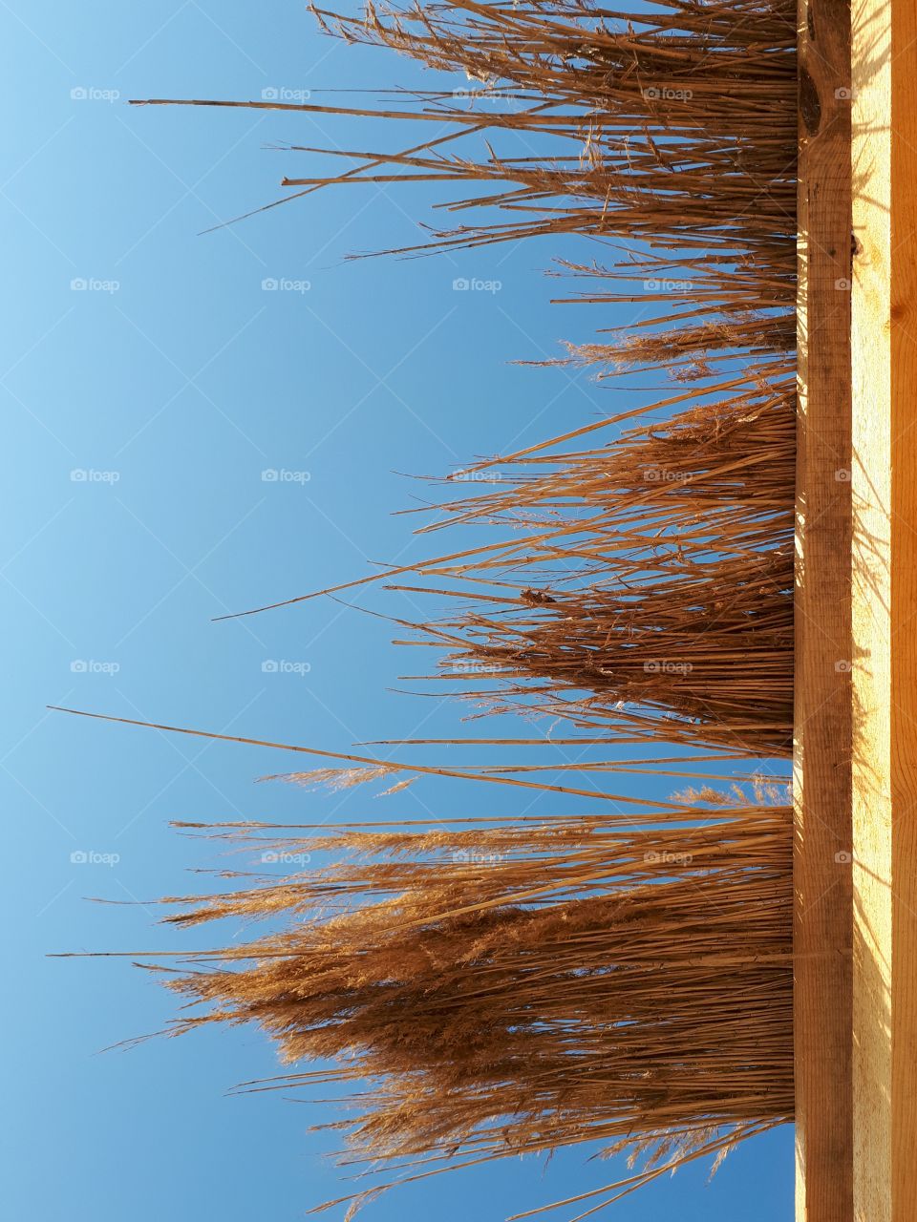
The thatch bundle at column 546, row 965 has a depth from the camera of 1.21 m.
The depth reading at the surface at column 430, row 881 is 1.20 m.
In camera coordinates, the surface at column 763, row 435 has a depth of 1.19 m.
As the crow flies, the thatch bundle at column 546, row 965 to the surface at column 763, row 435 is 0.57 m.
